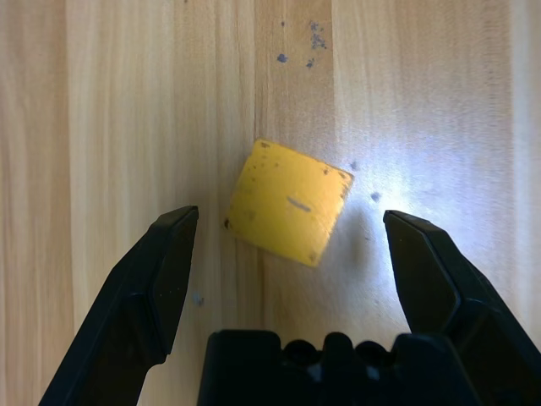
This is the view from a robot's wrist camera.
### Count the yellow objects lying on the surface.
There is one yellow object.

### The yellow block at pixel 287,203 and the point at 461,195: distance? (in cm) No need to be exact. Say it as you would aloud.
Nine centimetres

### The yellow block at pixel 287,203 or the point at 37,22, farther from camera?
The point at 37,22

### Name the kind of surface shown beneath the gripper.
A light wooden surface.

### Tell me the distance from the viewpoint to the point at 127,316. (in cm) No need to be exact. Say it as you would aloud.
Seven centimetres

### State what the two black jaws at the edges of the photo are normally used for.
They are used for gripping and picking up objects.

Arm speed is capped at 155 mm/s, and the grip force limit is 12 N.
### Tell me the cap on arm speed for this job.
155 mm/s

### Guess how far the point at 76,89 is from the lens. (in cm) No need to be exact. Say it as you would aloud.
Eighteen centimetres

